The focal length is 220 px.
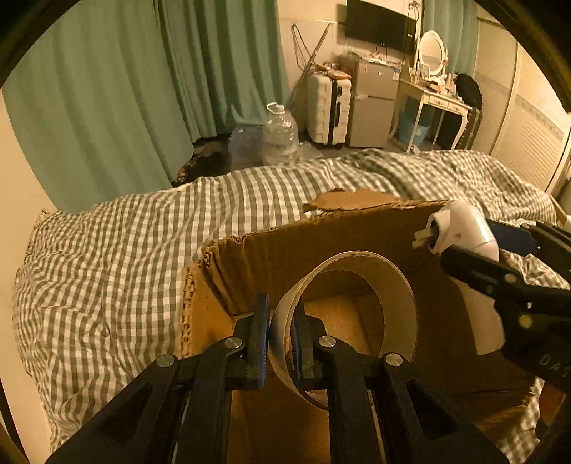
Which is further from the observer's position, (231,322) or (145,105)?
(145,105)

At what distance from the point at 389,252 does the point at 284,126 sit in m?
1.341

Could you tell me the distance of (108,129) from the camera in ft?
2.174

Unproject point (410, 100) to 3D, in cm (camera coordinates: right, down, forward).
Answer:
(123.7, -133.0, 141.6)

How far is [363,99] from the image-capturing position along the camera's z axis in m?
1.340

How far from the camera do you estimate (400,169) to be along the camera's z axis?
14.82 inches

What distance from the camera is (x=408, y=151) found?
1656 millimetres

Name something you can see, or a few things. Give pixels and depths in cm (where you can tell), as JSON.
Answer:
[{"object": "green checked cover", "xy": [107, 250], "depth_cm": 30.5}, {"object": "open brown cardboard box", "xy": [282, 250], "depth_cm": 16.1}, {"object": "bottle", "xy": [464, 228], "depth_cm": 9.3}, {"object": "white tape ring", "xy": [399, 303]}, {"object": "dressing table", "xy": [437, 103], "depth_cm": 122.9}, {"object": "white suitcase", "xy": [328, 107], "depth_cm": 137.3}]

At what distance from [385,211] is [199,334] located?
157mm

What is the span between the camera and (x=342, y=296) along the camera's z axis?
0.862ft

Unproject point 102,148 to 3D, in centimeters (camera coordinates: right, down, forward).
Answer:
(-74.6, -41.1, 64.9)

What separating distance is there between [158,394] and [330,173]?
1.417ft

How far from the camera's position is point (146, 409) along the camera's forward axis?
40mm

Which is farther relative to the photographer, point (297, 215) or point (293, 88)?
point (293, 88)

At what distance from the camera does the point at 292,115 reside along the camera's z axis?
69.95 inches

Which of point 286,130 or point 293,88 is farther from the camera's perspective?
point 293,88

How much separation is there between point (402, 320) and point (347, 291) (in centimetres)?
14.6

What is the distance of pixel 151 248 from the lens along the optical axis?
31.2 centimetres
